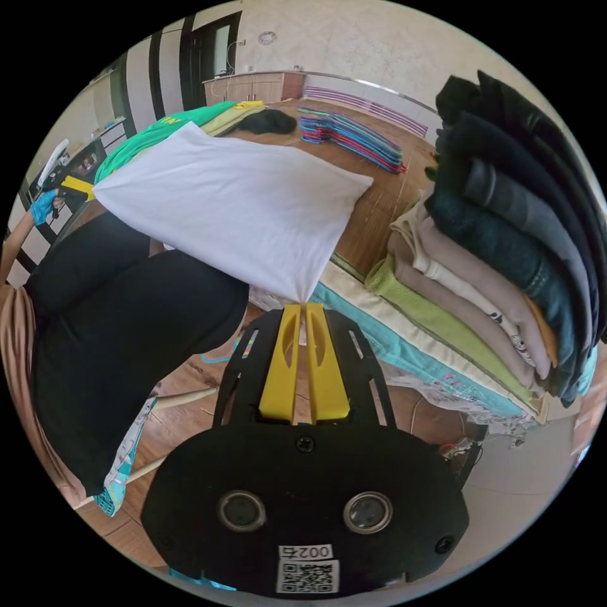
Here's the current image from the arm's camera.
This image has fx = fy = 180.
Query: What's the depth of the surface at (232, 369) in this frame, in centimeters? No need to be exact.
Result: 7 cm
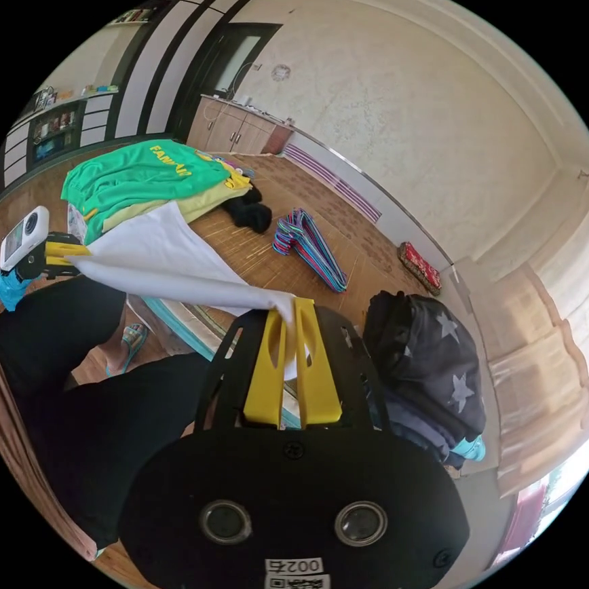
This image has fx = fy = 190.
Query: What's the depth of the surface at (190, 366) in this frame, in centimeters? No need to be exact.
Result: 36 cm
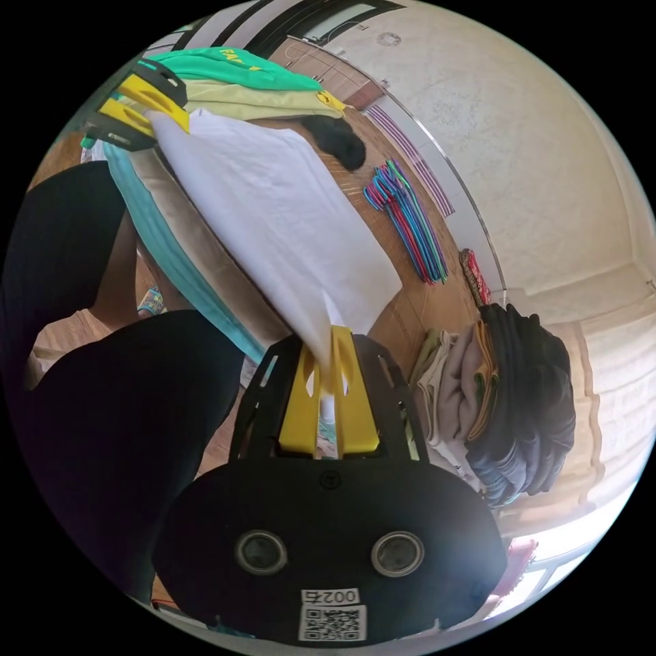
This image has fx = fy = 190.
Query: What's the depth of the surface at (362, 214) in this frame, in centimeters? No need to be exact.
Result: 42 cm
